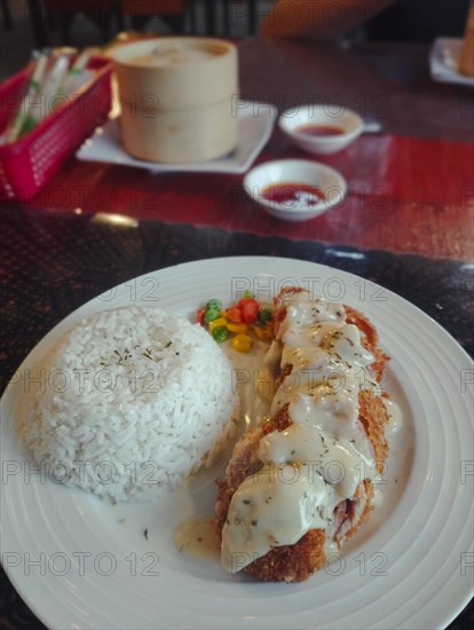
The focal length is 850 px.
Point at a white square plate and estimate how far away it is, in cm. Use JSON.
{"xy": [231, 163], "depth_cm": 69.8}
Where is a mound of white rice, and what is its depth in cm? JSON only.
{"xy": [132, 403], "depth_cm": 49.7}
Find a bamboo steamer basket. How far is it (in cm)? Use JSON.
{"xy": [178, 99], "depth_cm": 66.3}
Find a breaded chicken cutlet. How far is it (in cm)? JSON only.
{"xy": [307, 443], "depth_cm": 45.8}
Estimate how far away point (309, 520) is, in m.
0.443
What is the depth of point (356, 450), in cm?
46.5
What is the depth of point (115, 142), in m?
0.724
